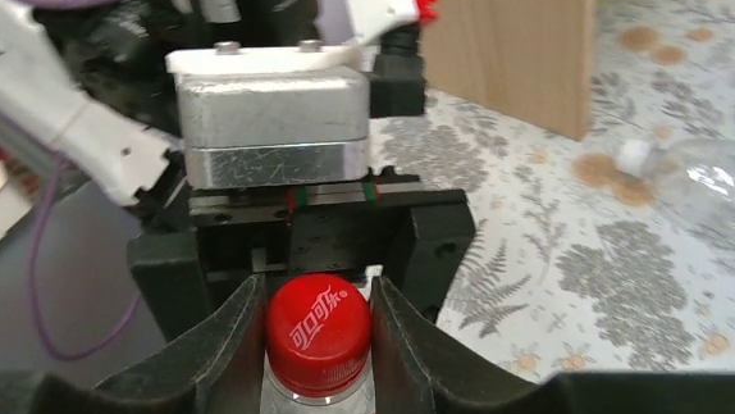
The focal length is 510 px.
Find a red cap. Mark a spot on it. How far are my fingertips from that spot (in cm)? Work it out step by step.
Where the fingertips would meet: pixel (321, 287), depth ≈ 14.9 cm
Red cap: pixel (318, 328), depth ≈ 13.6 cm
Forward = object depth − fingertip depth = 13.6 − 14.9 = -1.3 cm
Right of the fingertips ≈ -0.1 cm
Down from the fingertips ≈ 1.0 cm
Distance = √(forward² + right² + down²) = √((-1.3)² + (-0.1)² + 1.0²) = 1.6 cm
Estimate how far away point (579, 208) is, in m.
0.45
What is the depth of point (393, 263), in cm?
18.6
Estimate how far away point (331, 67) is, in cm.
11.9
